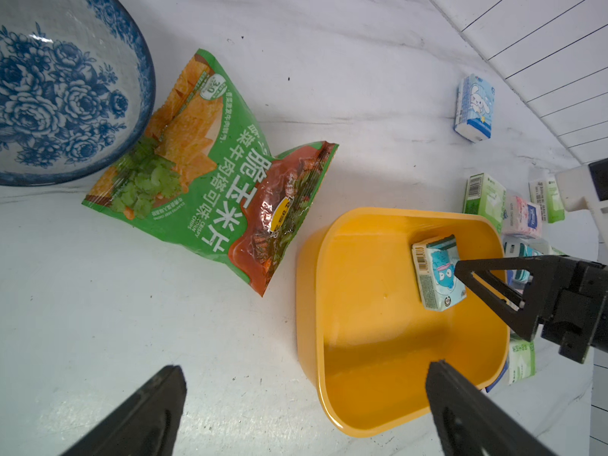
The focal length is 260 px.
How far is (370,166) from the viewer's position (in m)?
0.29

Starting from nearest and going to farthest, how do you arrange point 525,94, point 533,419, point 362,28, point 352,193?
point 352,193, point 362,28, point 533,419, point 525,94

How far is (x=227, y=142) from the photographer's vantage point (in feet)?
0.54

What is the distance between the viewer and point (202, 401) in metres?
0.20

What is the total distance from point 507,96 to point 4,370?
0.68m

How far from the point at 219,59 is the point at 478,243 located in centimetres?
32.1

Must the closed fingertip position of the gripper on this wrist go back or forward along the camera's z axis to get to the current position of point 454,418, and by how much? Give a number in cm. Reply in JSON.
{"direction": "back", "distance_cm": 1.7}

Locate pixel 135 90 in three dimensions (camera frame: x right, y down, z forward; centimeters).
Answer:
(-11.4, -8.7, 17.1)

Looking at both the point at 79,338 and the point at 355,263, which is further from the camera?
the point at 355,263

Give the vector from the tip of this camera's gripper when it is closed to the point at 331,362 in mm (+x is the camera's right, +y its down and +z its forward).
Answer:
(29, 74, 159)

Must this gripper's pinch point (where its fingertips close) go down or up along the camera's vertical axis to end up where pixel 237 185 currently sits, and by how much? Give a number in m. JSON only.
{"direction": "up", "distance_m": 0.077}

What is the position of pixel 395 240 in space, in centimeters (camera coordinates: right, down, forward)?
(10.8, 1.4, 30.3)

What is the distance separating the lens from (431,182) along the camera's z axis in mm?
342

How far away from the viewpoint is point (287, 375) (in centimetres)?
23.4

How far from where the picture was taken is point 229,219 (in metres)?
0.17

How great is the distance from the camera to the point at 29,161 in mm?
151

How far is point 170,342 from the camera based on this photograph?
0.19 metres

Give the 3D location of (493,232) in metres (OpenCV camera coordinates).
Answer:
(0.203, 0.004, 0.280)

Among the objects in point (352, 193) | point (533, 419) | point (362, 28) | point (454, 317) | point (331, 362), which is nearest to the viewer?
point (331, 362)

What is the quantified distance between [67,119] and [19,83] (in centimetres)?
2.8

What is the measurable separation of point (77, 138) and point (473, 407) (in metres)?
0.24

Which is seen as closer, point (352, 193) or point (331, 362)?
point (331, 362)

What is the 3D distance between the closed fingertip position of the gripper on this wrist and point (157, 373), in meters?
0.05

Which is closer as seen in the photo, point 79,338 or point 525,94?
point 79,338

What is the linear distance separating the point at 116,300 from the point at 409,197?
31.2 cm

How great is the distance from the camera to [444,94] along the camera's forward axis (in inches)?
14.42

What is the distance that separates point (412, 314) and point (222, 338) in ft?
0.72
